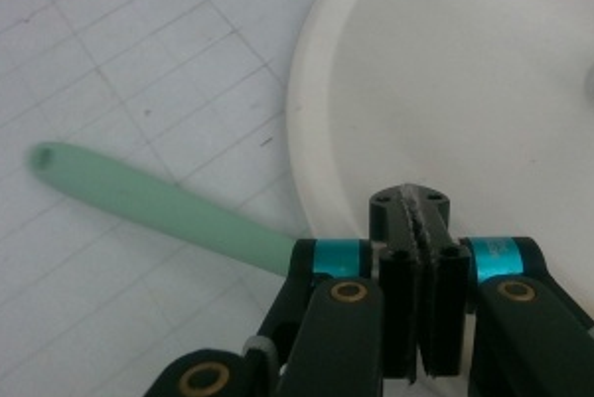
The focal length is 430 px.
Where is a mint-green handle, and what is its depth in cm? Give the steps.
Location: (85, 174)
Endpoints: (153, 227), (169, 186)
Size in the image = sqrt((169 - 153)^2 + (227 - 186)^2) = 44 px
Real size ≈ 1.4 cm
Distance from the camera = focal length * real size / size in the image = 430 * 1.4 / 44 = 13.7 cm
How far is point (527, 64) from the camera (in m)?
0.133
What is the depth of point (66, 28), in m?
0.161
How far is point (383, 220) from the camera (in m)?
0.088
